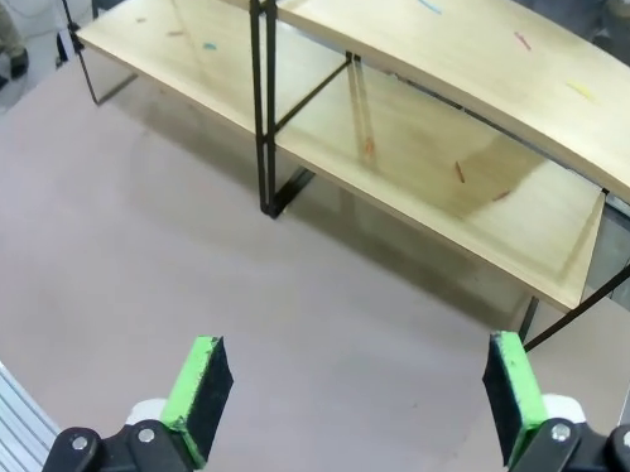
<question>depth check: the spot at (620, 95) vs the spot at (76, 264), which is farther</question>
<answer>the spot at (76, 264)</answer>
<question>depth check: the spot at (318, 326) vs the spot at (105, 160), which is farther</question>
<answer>the spot at (105, 160)</answer>
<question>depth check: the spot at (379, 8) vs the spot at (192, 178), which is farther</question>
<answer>the spot at (192, 178)</answer>
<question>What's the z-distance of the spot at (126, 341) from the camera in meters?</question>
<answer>0.556 m</answer>
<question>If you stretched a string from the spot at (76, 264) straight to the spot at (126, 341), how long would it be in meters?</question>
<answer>0.146 m</answer>
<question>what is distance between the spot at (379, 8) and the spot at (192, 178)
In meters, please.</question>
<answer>0.412 m</answer>
